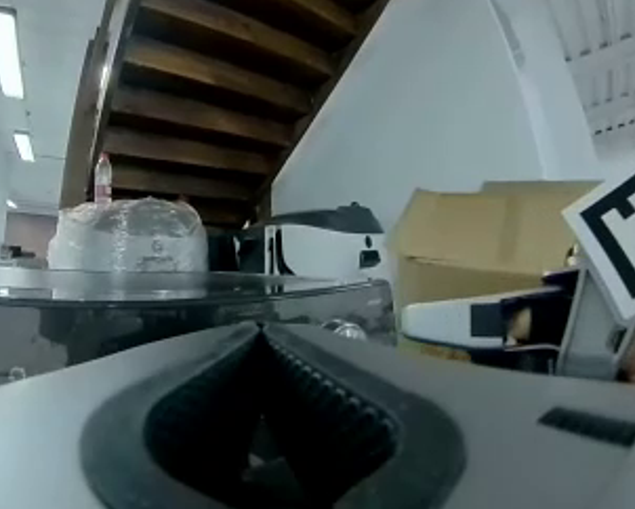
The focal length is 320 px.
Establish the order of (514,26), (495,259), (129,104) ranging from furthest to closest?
1. (514,26)
2. (129,104)
3. (495,259)

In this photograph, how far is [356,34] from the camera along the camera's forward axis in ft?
4.954

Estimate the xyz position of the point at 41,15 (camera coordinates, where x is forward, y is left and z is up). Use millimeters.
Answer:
(1224, 1862, 1546)

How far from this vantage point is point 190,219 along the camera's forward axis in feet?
3.648

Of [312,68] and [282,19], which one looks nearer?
[282,19]

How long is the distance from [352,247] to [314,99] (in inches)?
40.76

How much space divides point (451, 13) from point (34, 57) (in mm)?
3066

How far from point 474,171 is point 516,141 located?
0.221m

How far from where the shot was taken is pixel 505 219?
2.508 ft

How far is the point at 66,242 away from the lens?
0.899 metres

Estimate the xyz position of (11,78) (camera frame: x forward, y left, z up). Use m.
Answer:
(1.482, 2.355, 1.241)

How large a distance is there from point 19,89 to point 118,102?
159.4cm

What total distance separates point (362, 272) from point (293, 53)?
1166 millimetres

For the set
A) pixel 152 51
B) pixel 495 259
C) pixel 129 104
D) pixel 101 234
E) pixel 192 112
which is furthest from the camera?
pixel 192 112

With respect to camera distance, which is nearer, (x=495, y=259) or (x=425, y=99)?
(x=495, y=259)

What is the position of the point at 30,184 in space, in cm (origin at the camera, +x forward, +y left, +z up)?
(318.8, 389.8, 76.0)

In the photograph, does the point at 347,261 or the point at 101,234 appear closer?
the point at 101,234

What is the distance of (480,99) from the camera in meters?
1.276

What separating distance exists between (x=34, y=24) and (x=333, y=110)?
2.278m

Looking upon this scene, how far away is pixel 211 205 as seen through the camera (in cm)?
226.4

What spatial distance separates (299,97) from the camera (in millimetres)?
1780

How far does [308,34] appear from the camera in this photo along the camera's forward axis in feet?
4.838

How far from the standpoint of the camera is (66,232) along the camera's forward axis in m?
0.899
